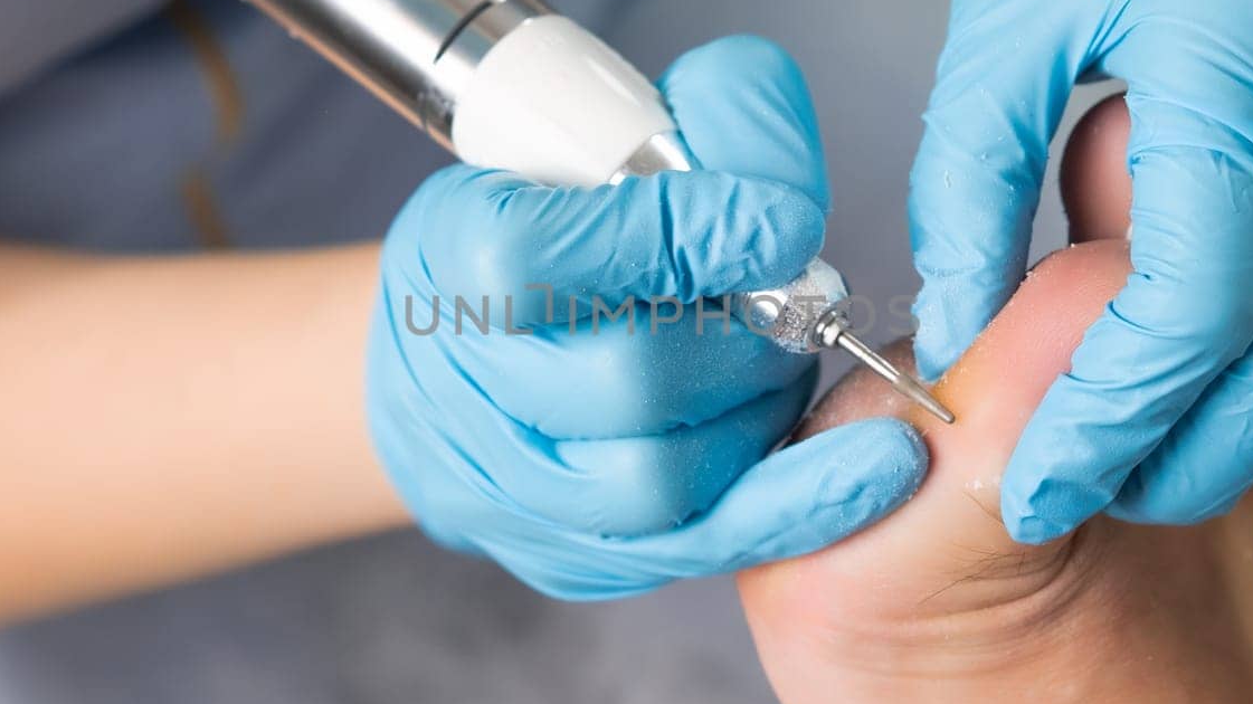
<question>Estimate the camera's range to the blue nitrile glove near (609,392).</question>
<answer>344 mm</answer>
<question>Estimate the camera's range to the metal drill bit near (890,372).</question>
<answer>327 mm</answer>
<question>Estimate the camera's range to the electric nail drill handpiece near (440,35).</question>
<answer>336 mm</answer>
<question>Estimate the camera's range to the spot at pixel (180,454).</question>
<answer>429 mm</answer>
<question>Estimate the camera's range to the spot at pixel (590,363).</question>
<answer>344 mm</answer>
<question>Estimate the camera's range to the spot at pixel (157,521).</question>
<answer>434 mm</answer>
